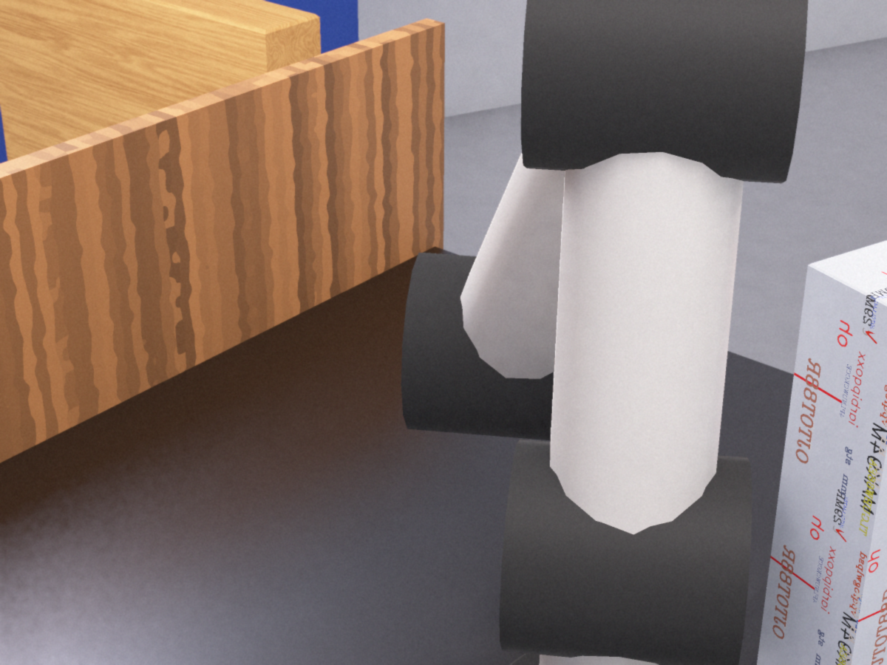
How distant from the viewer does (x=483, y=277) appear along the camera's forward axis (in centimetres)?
79.8

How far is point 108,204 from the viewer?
1.069m

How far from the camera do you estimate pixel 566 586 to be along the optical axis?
70.4 centimetres

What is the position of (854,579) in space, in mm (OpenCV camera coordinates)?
(181, 109, 689)

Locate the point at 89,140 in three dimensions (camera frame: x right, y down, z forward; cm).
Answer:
(-23.8, -12.9, 105.0)

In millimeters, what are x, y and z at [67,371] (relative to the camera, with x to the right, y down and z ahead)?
(-261, 27, 1087)

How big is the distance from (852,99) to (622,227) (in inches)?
138.04

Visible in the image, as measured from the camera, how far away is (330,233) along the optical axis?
126.1 centimetres

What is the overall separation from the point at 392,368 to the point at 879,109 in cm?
301.1

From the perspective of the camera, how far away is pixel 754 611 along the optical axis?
0.926 meters

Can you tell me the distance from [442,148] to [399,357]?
9.11 inches

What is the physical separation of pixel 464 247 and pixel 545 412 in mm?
2341

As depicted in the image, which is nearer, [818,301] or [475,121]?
[818,301]

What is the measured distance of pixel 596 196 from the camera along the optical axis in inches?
25.91

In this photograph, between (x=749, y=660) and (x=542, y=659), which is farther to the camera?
(x=749, y=660)

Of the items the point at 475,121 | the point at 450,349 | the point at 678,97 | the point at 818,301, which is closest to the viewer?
the point at 678,97

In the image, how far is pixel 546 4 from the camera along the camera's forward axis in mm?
622

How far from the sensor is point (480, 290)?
802 millimetres

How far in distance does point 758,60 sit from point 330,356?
637mm

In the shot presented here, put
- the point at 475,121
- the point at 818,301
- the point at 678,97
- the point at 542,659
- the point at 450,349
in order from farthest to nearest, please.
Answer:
the point at 475,121 > the point at 450,349 > the point at 542,659 > the point at 818,301 > the point at 678,97

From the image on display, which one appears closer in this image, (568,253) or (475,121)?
(568,253)

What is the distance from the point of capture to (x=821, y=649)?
72.1 centimetres
